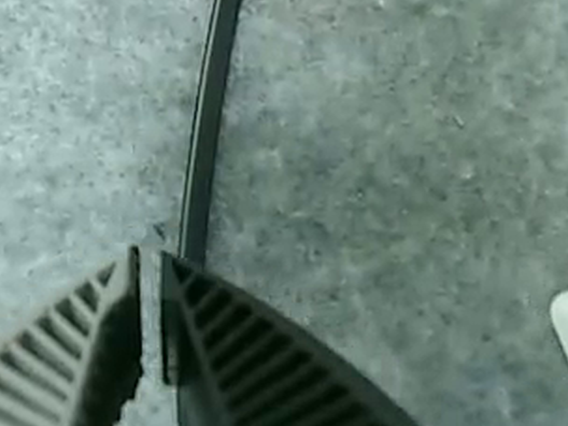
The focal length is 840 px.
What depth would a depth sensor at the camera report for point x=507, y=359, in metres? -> Approximately 0.171 metres
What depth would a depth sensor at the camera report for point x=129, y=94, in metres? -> Approximately 0.171 metres
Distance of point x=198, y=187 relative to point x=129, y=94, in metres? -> Approximately 0.025 metres
